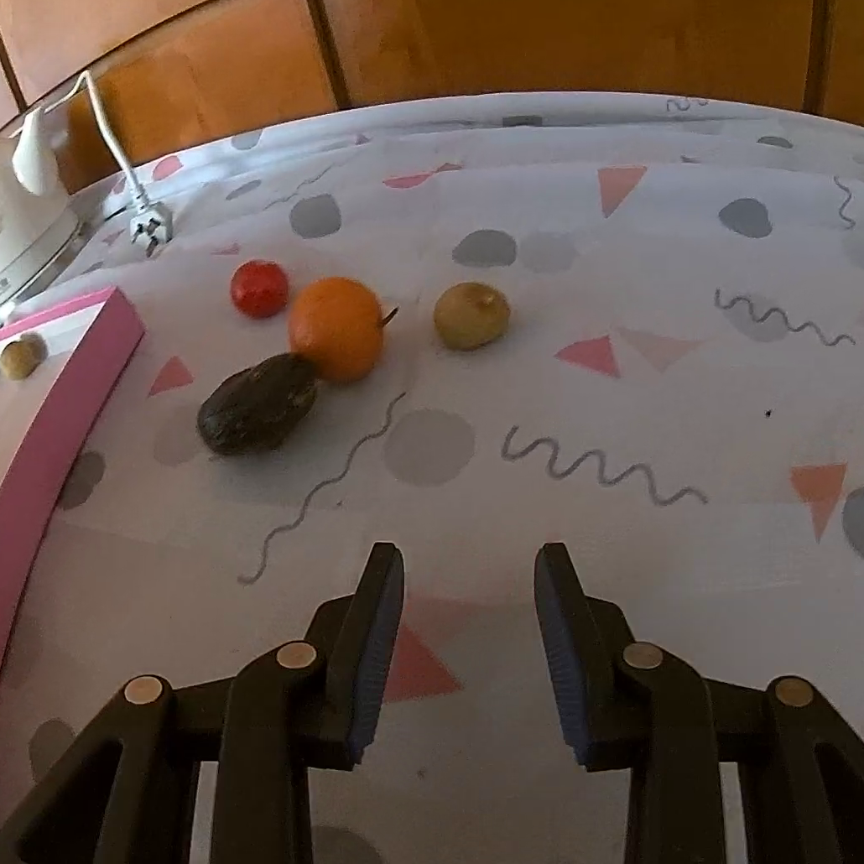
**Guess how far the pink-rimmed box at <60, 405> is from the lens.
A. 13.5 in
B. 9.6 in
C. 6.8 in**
C

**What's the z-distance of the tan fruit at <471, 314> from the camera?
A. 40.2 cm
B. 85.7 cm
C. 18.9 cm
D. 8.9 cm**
C

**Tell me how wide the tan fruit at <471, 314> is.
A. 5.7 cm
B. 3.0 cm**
B

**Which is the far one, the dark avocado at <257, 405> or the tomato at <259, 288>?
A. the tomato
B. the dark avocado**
A

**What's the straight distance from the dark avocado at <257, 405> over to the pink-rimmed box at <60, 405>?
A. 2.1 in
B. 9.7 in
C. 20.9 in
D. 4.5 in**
D

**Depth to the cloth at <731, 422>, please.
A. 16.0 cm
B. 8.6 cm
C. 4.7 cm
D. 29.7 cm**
A

